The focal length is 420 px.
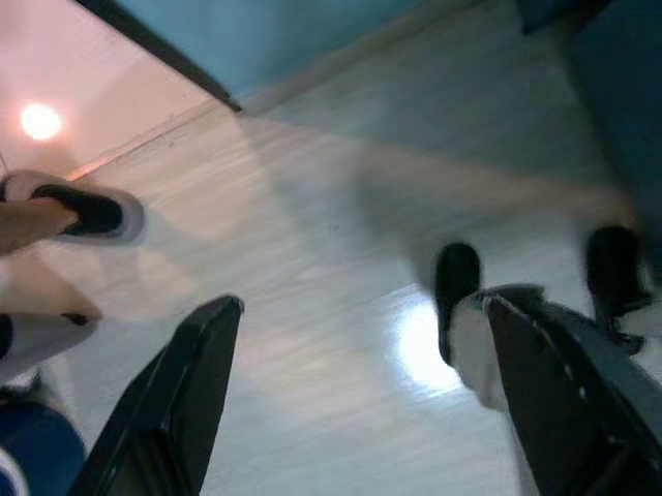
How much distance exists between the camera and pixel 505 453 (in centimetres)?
66.1

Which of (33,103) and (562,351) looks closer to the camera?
(562,351)

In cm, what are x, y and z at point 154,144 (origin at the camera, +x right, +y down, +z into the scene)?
(-29.8, -17.2, 70.6)

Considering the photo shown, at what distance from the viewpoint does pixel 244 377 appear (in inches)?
27.94

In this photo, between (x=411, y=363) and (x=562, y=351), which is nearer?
(x=562, y=351)

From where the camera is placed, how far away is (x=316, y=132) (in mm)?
675

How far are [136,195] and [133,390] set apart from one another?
0.720 m

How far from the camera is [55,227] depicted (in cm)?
60.3

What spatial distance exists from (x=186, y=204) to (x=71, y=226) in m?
0.171

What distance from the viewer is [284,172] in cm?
68.3

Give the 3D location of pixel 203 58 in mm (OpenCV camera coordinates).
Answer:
(-158, -230, 514)

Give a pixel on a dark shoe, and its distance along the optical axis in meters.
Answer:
(88, 212), 0.653 meters

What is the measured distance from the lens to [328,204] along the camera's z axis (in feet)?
2.222

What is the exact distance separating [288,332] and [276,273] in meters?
0.099

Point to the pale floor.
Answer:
(311, 207)

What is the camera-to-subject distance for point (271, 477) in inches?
28.01

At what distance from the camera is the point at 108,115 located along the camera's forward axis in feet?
2.340

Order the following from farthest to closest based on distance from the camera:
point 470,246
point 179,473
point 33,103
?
point 33,103, point 470,246, point 179,473

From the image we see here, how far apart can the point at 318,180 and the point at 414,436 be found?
44.0 cm
